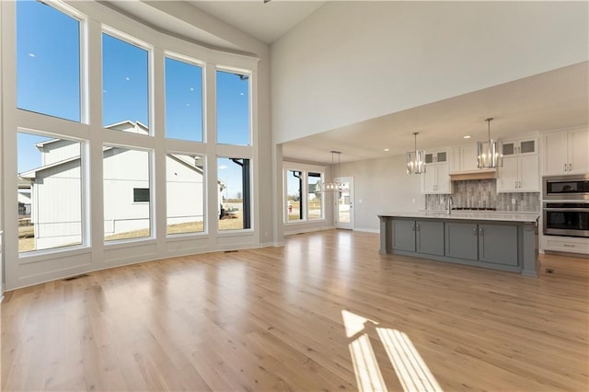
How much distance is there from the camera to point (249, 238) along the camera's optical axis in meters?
6.78

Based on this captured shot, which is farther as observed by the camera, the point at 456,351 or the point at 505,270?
the point at 505,270

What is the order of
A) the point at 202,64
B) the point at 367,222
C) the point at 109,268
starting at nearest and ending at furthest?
the point at 109,268, the point at 202,64, the point at 367,222

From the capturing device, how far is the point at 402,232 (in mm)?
5590

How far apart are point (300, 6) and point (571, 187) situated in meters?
6.72

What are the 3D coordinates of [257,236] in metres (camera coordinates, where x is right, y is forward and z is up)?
(-0.97, 6.83, -1.05)

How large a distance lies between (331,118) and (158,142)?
3729 millimetres

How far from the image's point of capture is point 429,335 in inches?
93.0

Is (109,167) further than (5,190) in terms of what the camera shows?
Yes

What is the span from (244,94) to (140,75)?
2366 mm

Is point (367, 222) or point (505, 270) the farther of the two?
point (367, 222)

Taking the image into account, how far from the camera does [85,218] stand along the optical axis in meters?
4.73

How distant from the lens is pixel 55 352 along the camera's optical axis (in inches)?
85.4

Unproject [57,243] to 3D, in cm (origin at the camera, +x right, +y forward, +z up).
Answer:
(-401, 442, -80)

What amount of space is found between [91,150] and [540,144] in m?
9.07

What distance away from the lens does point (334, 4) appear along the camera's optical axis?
5309mm

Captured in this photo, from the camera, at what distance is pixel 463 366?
1.92m

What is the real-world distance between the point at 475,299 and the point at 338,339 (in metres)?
2.01

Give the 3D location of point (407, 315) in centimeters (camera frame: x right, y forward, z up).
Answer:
(120, 277, -126)

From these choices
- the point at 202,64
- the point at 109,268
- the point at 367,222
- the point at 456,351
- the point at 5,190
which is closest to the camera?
the point at 456,351

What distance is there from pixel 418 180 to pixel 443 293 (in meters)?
5.60

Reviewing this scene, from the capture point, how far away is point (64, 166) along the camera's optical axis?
4539mm

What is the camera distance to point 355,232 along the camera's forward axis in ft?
31.7
